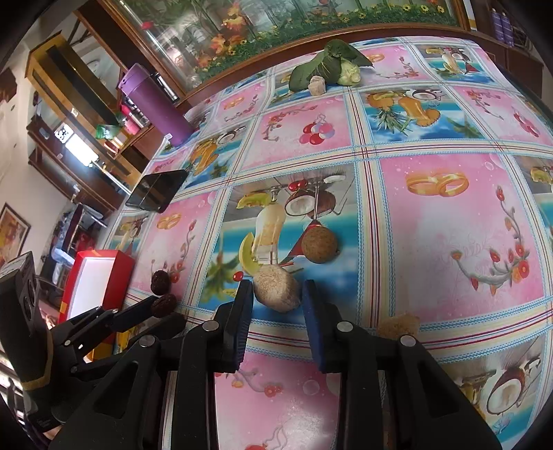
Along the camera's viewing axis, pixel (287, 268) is 14.3 centimetres out.
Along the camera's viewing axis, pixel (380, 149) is 15.9 centimetres out.
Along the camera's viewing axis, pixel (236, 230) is 18.5 centimetres out.
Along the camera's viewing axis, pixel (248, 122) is 29.9 centimetres out.
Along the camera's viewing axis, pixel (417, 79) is 19.2 centimetres out.
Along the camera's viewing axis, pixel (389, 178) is 14.1 centimetres out.
